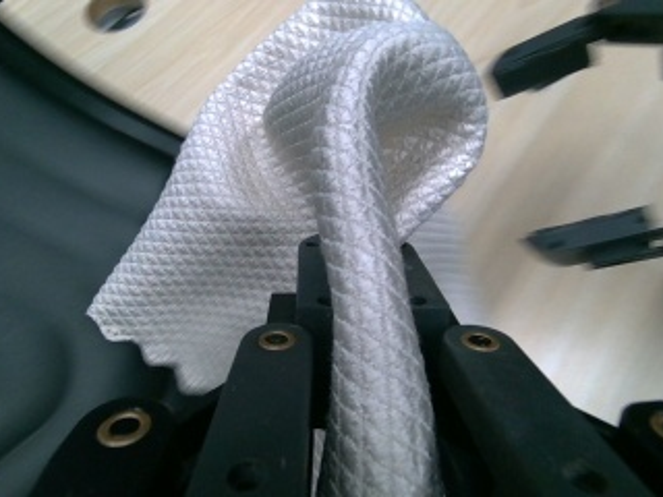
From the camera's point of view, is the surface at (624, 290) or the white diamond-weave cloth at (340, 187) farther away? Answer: the surface at (624, 290)
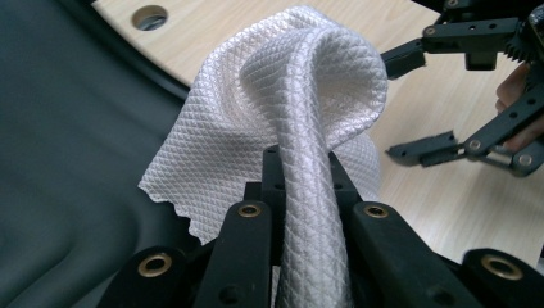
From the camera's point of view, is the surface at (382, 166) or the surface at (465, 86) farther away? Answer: the surface at (465, 86)
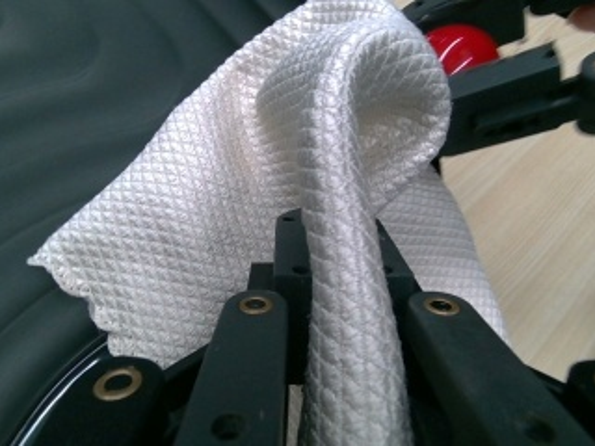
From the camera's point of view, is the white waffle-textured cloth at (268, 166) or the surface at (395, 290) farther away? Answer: the white waffle-textured cloth at (268, 166)
